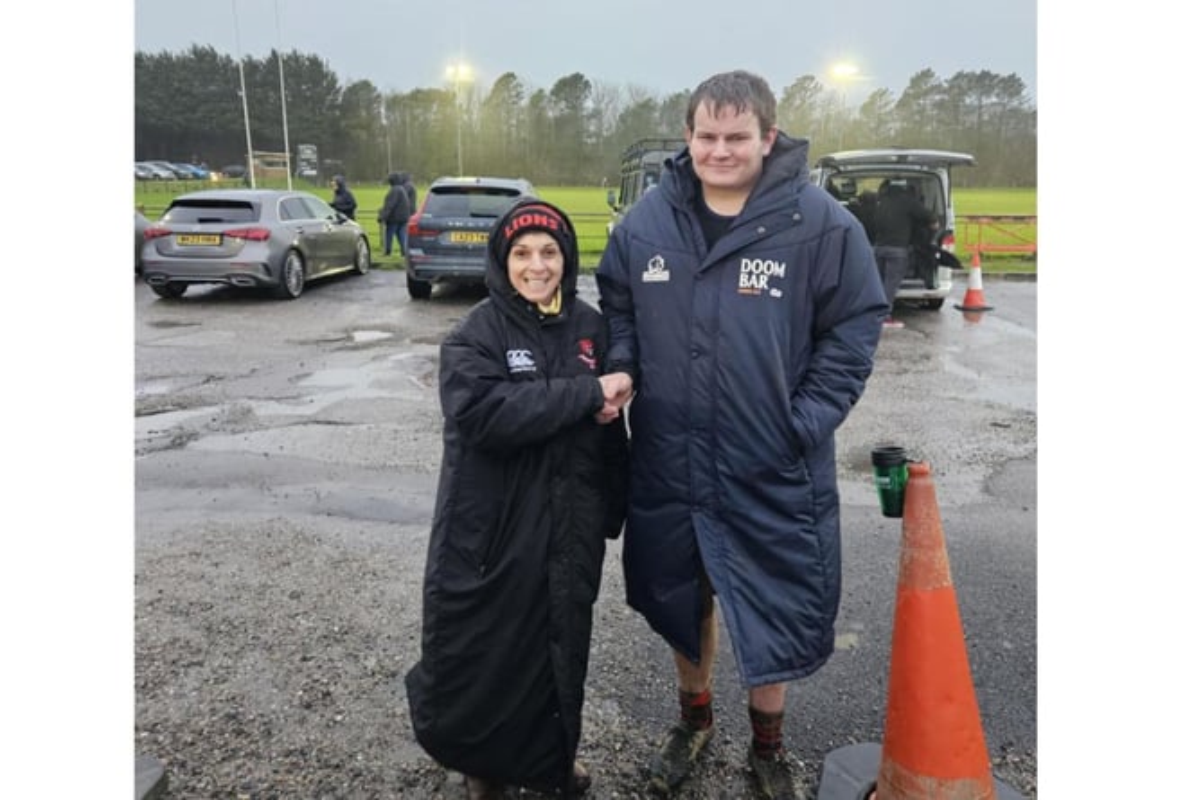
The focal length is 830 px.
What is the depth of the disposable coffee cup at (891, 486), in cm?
233.8
